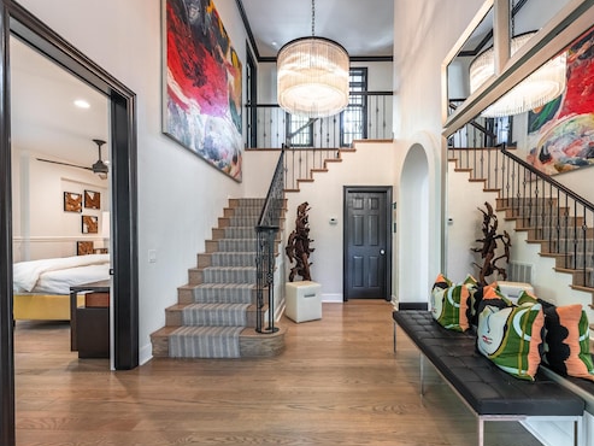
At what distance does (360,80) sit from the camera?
8439 millimetres

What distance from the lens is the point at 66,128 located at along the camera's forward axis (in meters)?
5.92

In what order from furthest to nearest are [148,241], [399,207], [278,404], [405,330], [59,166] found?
[59,166]
[399,207]
[148,241]
[405,330]
[278,404]

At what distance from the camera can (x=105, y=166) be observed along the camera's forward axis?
6361mm

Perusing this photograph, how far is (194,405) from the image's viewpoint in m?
2.39

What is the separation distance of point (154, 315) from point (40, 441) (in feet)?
4.78

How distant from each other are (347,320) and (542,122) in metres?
3.46

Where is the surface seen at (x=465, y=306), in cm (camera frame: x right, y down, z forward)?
(141, 70, 259)

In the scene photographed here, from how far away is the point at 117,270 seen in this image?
3070 millimetres

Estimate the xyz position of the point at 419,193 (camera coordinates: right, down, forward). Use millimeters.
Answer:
(2019, -473, 5185)

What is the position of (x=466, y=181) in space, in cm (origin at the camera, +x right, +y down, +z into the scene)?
(170, -41, 314)

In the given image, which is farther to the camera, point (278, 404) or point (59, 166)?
point (59, 166)

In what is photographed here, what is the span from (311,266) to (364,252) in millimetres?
1054

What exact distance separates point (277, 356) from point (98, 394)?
153cm

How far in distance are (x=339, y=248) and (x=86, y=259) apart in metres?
4.39

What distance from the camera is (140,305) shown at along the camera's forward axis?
126 inches

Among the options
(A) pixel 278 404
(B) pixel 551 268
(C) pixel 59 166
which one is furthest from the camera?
(C) pixel 59 166

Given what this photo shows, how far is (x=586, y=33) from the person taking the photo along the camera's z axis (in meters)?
1.64

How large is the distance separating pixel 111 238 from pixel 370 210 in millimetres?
4363

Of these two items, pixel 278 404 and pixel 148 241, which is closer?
pixel 278 404

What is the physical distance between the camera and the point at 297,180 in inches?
248

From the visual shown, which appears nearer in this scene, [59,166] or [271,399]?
[271,399]

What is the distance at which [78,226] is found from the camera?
8.47m
